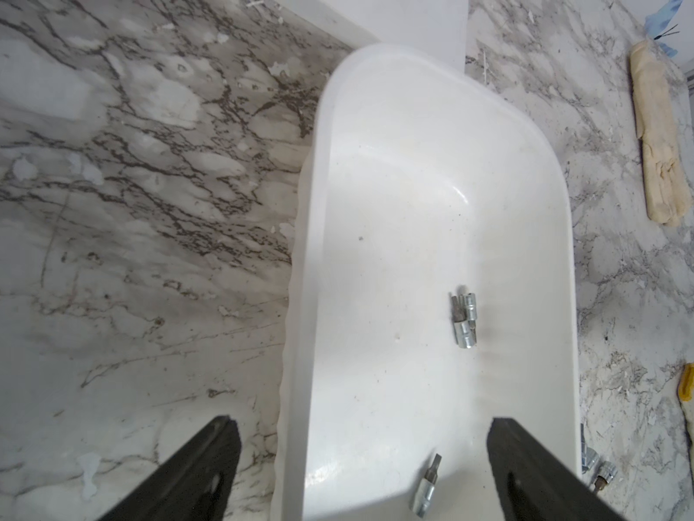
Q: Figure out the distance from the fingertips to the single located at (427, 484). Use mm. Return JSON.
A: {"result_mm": 132}
